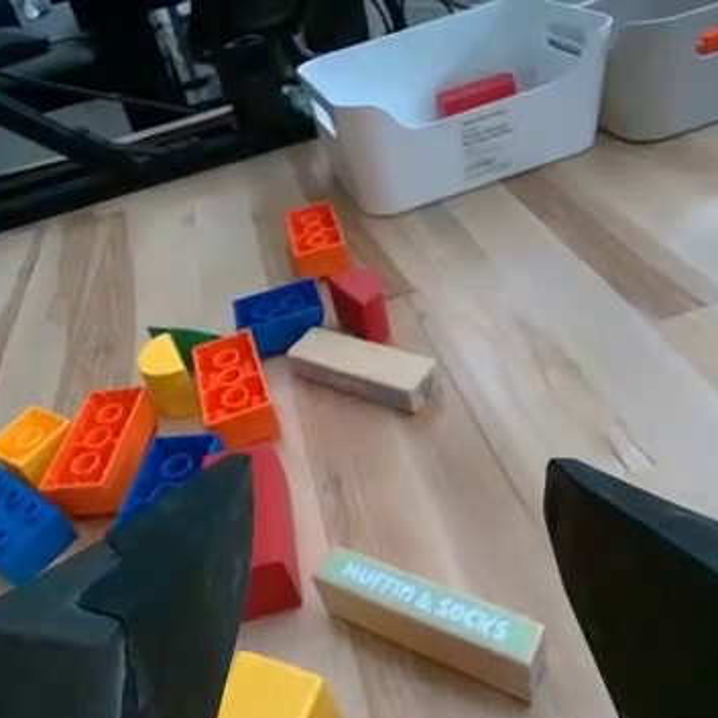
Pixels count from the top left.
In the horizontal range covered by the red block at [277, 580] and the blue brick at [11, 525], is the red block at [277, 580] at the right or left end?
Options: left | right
right
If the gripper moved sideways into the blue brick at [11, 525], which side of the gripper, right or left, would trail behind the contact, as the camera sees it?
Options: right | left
right
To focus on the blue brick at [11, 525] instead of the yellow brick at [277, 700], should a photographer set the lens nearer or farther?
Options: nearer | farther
farther
